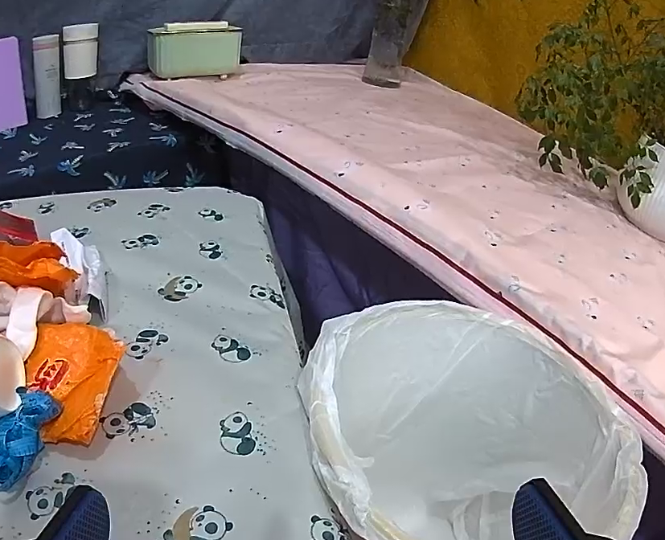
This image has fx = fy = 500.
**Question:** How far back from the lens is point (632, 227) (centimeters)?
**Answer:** about 65.6 cm

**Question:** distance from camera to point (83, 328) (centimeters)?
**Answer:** about 31.1 cm

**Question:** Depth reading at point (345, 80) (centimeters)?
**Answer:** about 114.5 cm

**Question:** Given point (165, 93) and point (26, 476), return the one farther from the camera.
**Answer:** point (165, 93)

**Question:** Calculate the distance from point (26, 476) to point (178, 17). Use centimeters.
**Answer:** about 108.2 cm

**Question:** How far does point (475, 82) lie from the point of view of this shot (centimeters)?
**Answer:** about 117.2 cm

